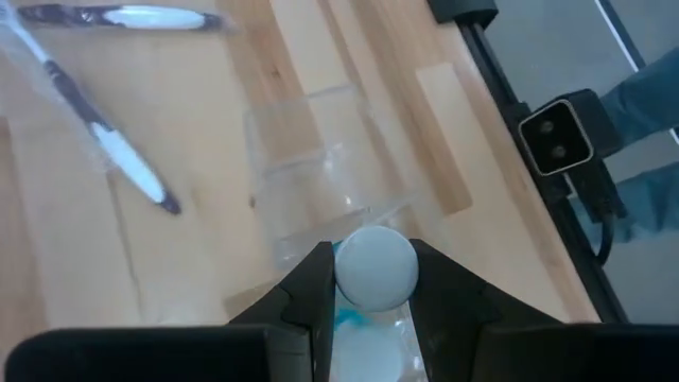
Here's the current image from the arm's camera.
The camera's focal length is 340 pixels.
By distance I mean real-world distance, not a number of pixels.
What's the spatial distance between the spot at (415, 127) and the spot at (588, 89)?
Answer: 4.4 inches.
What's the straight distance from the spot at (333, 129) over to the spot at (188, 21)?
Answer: 4.9 inches.
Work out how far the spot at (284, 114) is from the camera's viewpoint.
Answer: 9.2 inches.
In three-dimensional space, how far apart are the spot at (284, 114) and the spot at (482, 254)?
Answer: 6.5 inches.
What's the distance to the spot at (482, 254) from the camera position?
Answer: 9.2 inches.
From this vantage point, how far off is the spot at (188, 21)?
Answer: 9.1 inches.
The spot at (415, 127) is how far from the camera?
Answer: 9.8 inches.
